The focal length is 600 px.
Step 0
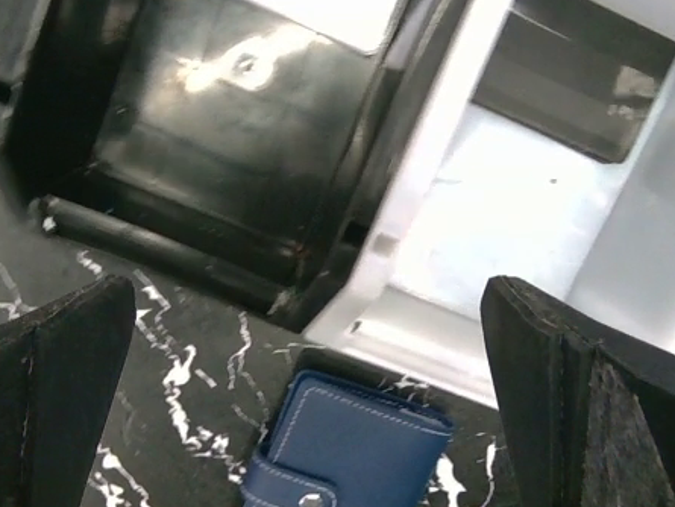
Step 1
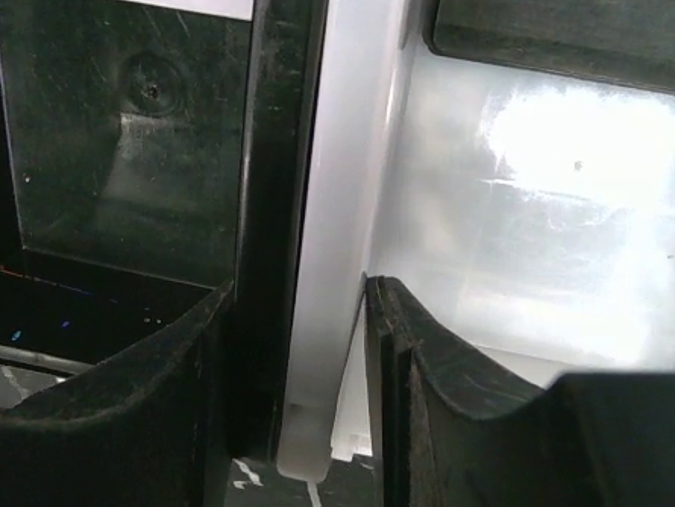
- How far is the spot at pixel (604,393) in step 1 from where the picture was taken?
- 3.5 cm
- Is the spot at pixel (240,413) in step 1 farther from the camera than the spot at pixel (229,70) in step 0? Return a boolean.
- False
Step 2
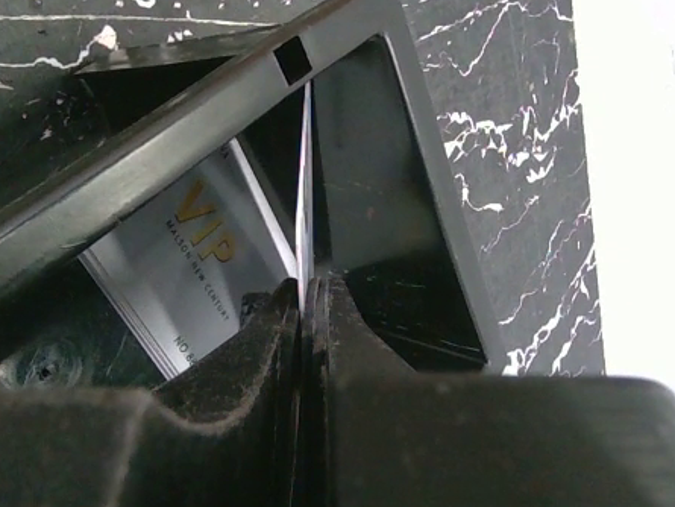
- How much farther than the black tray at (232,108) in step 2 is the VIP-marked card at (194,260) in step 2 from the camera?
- 7.9 cm
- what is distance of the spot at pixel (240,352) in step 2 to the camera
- 9.4 cm
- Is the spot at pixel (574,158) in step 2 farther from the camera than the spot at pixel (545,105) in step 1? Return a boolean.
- True
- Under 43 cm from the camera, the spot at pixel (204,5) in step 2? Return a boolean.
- True
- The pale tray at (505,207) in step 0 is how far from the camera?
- 26.3 cm
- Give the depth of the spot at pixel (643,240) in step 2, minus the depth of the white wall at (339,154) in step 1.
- 32.1 cm
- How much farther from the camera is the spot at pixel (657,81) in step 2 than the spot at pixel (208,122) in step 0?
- 11.8 cm
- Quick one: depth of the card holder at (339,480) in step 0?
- 27.1 cm
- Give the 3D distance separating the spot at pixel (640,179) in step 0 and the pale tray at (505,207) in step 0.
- 6.0 cm
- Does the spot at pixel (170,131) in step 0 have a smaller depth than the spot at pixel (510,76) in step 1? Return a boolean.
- False
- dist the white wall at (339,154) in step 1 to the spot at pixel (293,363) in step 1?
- 4.6 cm
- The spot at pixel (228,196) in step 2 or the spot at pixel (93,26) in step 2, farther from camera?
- The spot at pixel (228,196) in step 2
